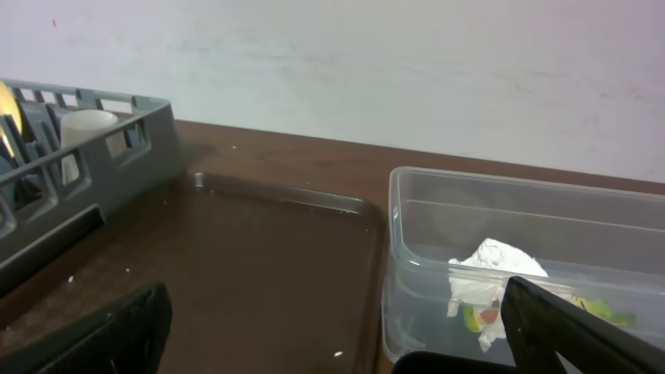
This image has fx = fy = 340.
Operator: For alignment with the tray at (262, 250), is a rightward move of the end effector required?
Options: No | Yes
Robot: No
Operator: Along the line the hand is pointing, how far ahead of the fingertips does the tray at (262, 250) lie?
Options: 12.8 in | 8.8 in | 6.0 in
Robot: 8.8 in
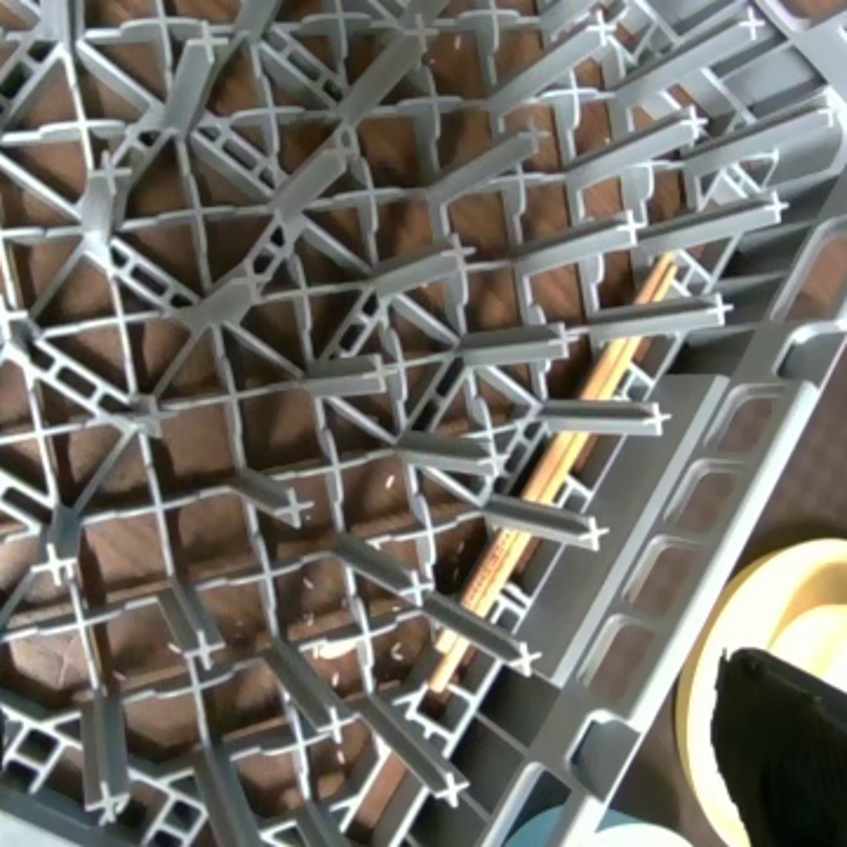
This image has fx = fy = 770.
Operator: For alignment with the grey rack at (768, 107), is a rightward move of the end effector required?
Options: No | Yes
Robot: Yes
Operator: Along the line the hand is pointing, how far ahead of the fingertips does the grey rack lie?
Options: 4.5 in | 13.8 in | 7.9 in
Robot: 13.8 in
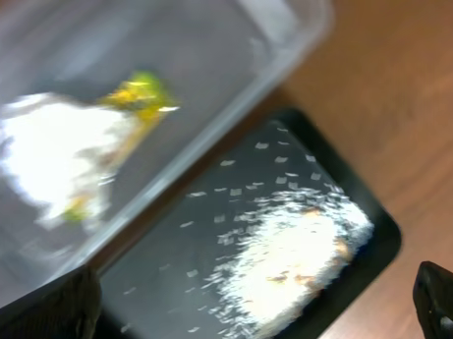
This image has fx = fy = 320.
Operator: For alignment with the shallow black tray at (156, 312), is a rightward move of the end effector required?
Options: No | Yes
Robot: No
Operator: Along the line the hand is pointing, how far ahead of the fingertips does the shallow black tray lie?
Options: 3.0 in | 6.0 in | 23.8 in | 12.0 in
Robot: 6.0 in
